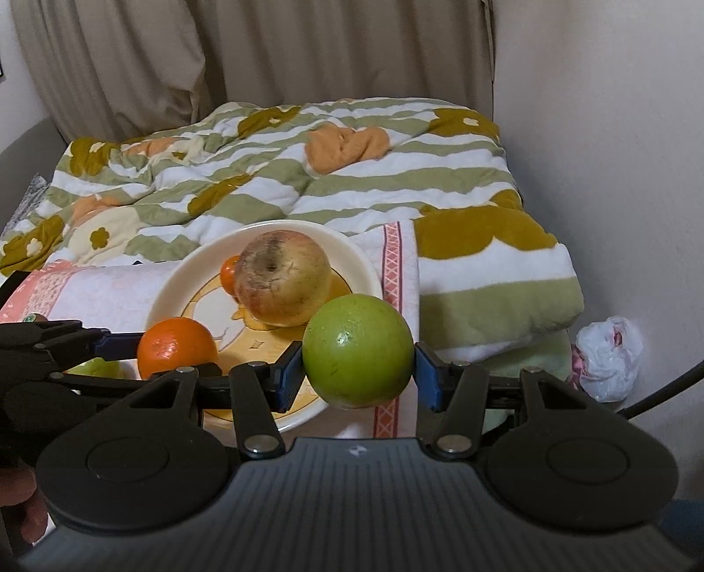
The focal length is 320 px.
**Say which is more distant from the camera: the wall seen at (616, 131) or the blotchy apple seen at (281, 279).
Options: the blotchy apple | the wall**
the wall

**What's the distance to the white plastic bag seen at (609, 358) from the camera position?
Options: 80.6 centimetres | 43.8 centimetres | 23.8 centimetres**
43.8 centimetres

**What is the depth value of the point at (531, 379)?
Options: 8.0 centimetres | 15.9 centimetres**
8.0 centimetres

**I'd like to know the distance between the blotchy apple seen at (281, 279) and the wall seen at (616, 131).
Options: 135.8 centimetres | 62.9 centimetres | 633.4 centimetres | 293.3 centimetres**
62.9 centimetres

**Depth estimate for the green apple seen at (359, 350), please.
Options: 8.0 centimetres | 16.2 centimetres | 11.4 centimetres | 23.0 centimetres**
11.4 centimetres

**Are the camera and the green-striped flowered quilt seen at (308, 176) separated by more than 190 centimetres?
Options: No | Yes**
No

